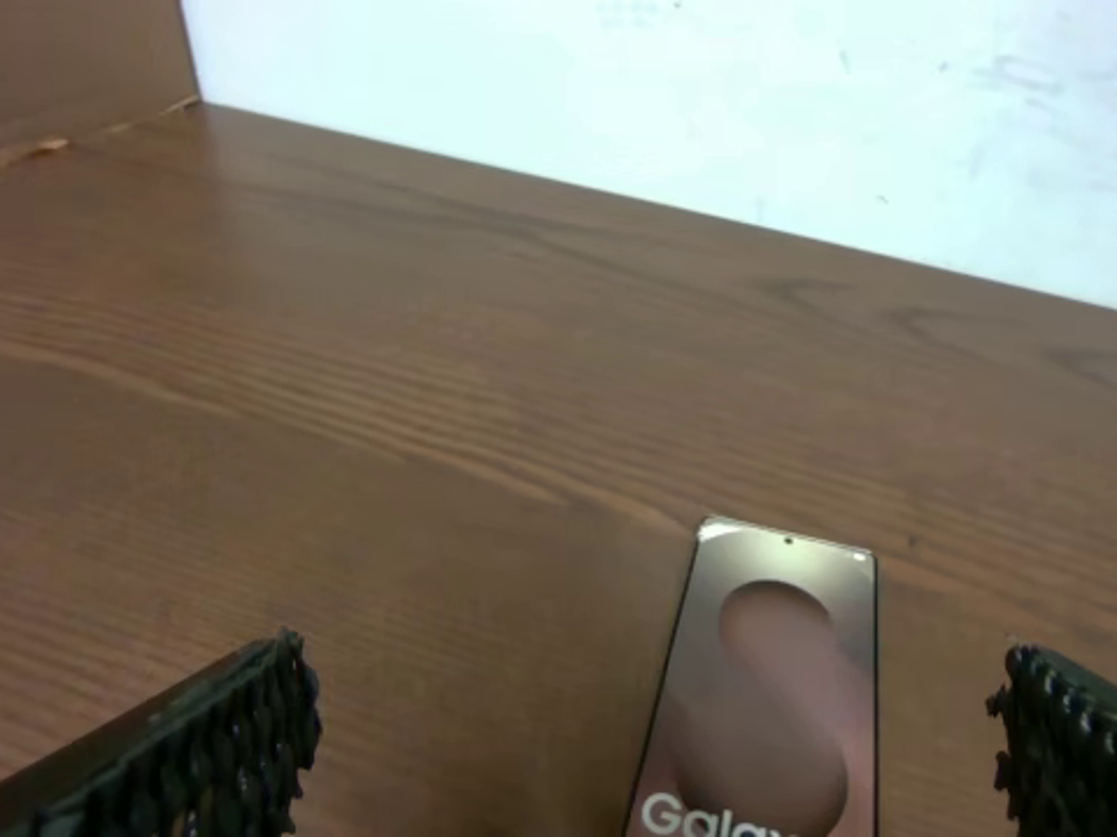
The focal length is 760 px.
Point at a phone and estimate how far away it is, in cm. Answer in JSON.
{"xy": [757, 768], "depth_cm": 24.8}
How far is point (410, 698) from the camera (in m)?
0.253
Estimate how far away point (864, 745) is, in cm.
25.6
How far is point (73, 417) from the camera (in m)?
0.331
